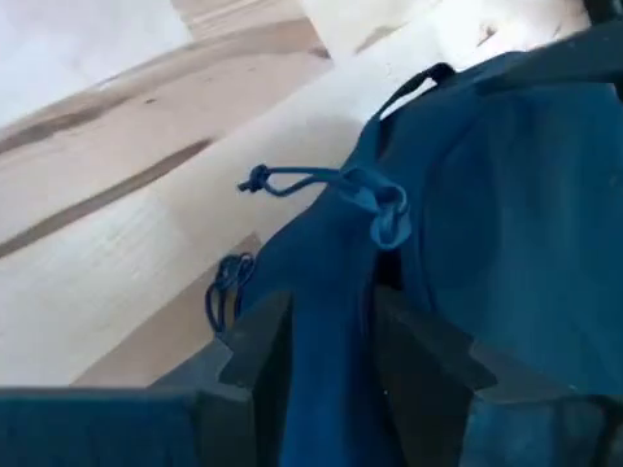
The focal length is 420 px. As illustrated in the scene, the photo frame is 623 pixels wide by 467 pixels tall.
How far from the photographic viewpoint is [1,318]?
0.137 metres

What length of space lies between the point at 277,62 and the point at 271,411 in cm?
19.0

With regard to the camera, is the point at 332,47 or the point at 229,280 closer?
the point at 229,280

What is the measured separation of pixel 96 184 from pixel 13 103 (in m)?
0.039

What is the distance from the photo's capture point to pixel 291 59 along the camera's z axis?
0.223m

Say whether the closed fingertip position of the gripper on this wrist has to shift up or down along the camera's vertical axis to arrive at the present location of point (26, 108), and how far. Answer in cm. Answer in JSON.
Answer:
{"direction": "up", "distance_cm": 6.4}

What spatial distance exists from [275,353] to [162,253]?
114mm

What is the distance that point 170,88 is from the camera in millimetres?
182

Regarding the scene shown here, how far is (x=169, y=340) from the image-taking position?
6.65 inches

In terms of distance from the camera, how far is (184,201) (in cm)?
18.0

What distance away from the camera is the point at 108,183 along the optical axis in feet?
0.532

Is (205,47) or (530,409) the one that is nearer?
(530,409)

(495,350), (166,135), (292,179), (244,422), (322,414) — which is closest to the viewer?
(244,422)

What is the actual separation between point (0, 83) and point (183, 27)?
3.14 inches

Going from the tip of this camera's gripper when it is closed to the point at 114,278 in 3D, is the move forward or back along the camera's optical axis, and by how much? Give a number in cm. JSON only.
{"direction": "forward", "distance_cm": 5.0}

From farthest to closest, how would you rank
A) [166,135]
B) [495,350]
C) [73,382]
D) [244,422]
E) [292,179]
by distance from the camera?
[292,179]
[166,135]
[73,382]
[495,350]
[244,422]

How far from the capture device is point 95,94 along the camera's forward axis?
6.42 inches

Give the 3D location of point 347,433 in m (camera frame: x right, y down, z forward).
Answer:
(0.010, 0.055, 0.116)

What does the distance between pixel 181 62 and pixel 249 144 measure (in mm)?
47

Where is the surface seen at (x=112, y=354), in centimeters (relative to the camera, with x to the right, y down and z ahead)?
(-7.5, 4.6, 15.6)

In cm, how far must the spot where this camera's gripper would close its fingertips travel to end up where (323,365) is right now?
2.0

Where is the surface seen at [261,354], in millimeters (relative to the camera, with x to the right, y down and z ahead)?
(-8, 19, 67)

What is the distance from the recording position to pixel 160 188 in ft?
0.571

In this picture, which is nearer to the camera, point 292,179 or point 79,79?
point 79,79

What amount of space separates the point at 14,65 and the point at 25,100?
0.52 inches

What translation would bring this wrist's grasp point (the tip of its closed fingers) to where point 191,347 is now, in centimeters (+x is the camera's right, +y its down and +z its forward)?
(-5.6, 2.9, 6.4)

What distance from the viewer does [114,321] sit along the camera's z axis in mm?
158
